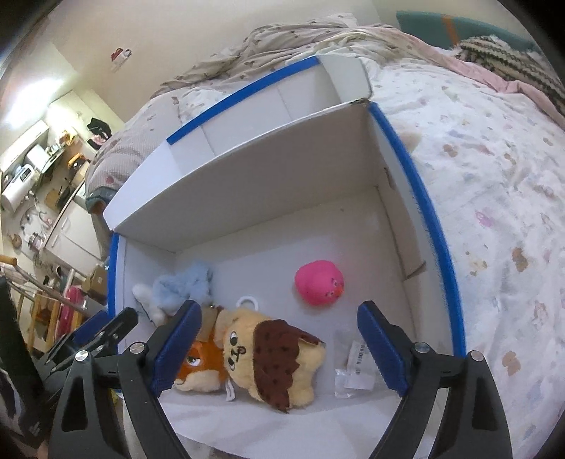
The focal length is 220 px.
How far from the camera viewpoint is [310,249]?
0.793 ft

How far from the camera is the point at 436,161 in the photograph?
245mm

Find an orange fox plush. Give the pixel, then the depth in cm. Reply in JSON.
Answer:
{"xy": [198, 367], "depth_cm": 21.2}

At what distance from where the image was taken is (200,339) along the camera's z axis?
0.226 metres

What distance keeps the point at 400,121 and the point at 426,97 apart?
287mm

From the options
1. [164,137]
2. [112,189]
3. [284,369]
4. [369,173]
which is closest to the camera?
[284,369]

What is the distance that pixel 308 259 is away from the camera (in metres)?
0.239

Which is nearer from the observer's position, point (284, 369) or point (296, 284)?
point (284, 369)

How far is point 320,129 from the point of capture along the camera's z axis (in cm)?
14.9

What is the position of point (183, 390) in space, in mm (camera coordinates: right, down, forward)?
(-120, 179, 204)

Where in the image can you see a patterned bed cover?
[494, 198]

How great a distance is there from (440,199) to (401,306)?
0.495 feet

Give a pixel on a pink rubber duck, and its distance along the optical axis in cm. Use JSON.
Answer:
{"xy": [320, 282], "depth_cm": 18.6}

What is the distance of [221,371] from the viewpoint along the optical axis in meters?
0.211

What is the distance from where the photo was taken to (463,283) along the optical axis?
0.166m

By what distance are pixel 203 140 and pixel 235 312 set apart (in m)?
0.332

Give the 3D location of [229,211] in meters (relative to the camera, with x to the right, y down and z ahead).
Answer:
(-0.060, -0.039, 0.246)

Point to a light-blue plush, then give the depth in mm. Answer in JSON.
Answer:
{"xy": [180, 286], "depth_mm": 257}

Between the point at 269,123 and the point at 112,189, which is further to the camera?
the point at 112,189

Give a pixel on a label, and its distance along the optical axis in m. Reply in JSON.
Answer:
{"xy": [353, 364], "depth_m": 0.182}

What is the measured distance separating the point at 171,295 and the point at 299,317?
0.530 feet

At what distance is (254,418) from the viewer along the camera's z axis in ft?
0.497
